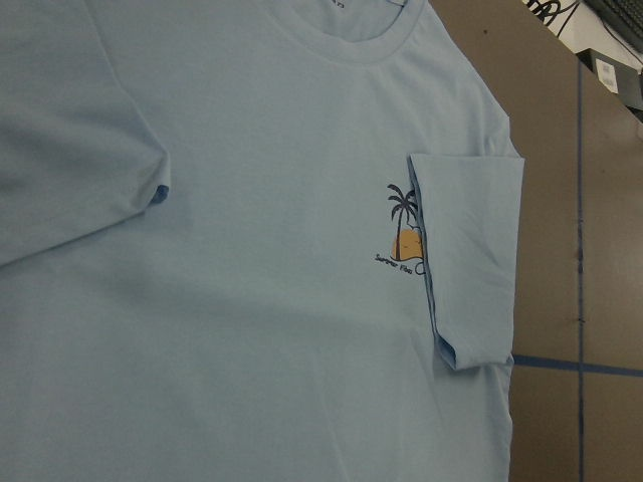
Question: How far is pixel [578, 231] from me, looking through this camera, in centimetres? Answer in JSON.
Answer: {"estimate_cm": 70.4}

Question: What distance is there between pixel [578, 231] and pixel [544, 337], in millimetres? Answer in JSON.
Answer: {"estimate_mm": 208}

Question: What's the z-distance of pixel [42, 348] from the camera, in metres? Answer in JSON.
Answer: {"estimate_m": 0.228}

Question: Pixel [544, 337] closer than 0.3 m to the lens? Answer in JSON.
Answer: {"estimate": false}

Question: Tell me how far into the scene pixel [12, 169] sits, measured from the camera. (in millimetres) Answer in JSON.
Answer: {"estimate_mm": 226}

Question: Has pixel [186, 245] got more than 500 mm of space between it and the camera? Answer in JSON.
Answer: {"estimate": false}

